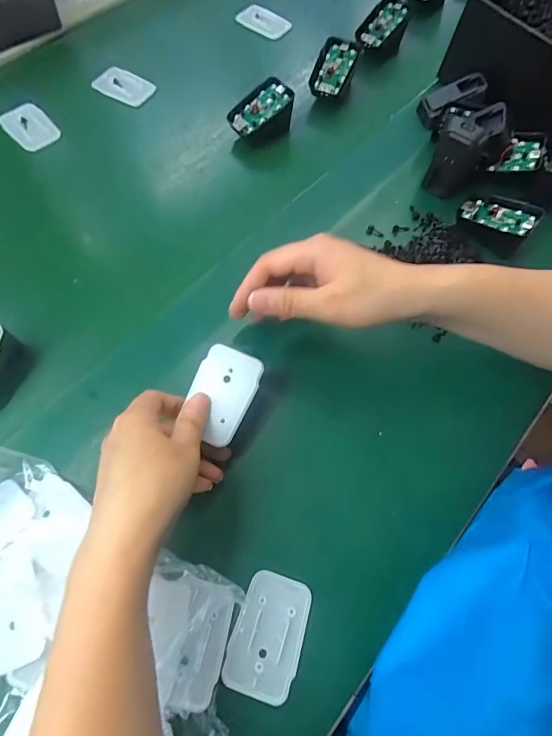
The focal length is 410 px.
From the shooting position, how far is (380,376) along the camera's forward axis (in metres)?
0.350

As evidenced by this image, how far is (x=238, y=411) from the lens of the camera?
0.296 meters

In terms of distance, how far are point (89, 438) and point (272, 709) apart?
0.747ft

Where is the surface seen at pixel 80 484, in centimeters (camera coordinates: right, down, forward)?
(-14.6, 8.7, 30.8)

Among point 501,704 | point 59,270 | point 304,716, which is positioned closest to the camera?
point 501,704

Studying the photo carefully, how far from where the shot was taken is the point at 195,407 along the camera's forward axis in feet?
0.925

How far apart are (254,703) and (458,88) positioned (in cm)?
58.7

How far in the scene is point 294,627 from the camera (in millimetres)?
274

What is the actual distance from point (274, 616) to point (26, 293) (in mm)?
808

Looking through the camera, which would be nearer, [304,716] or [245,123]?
[304,716]

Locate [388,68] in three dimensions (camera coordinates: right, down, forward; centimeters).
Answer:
(14.9, -39.8, 54.6)

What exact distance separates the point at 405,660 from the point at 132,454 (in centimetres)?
17.4

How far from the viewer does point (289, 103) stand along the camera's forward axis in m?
0.431

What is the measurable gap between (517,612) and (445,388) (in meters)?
0.192

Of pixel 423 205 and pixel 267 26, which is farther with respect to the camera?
pixel 267 26

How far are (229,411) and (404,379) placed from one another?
152 millimetres

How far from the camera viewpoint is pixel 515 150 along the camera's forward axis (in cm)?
41.5

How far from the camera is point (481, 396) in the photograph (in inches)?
13.14

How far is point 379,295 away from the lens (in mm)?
262

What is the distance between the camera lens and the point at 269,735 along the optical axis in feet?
0.820

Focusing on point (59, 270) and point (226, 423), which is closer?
point (226, 423)

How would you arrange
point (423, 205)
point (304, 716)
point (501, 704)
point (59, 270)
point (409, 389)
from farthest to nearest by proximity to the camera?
point (59, 270)
point (423, 205)
point (409, 389)
point (304, 716)
point (501, 704)

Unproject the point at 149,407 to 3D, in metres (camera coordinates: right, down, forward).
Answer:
(-0.083, 0.026, 0.269)
